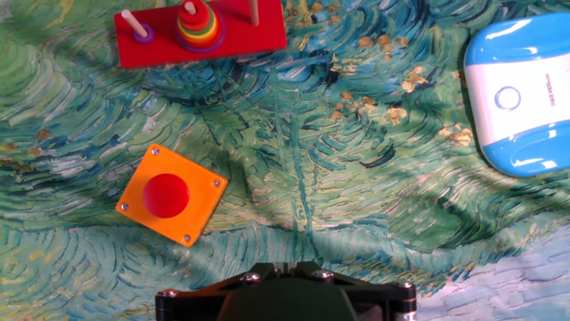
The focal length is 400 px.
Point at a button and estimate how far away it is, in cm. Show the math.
Pixel: (508, 97)
Endpoints: (495, 98), (520, 98)
Apparent span = 520 - 495 = 25 px
True span: about 2.6 cm
Distance from the camera = focal length * true span / apparent span = 400 * 2.6 / 25 = 41.6 cm
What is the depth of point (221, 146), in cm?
44.1
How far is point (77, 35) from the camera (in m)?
0.440
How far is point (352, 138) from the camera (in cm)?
45.2
